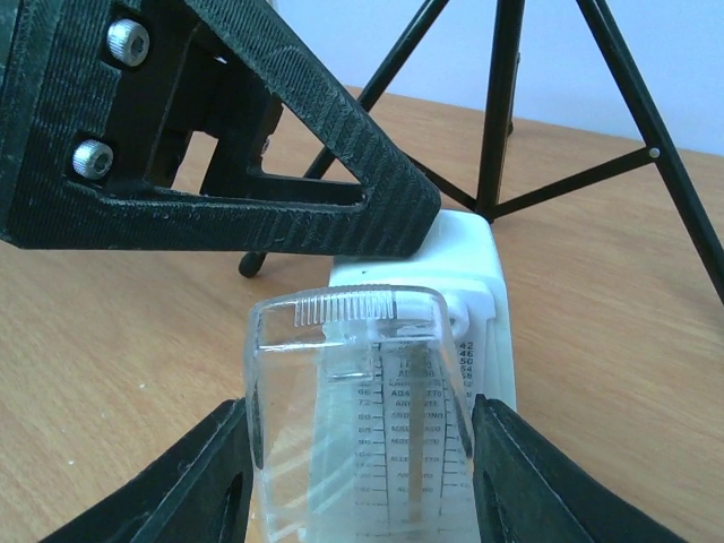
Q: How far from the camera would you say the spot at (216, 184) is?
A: 16 cm
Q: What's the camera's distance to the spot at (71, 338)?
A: 36 cm
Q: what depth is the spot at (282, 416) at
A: 9 cm
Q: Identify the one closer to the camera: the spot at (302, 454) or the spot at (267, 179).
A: The spot at (302, 454)
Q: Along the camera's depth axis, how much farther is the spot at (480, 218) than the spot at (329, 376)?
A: 2 cm
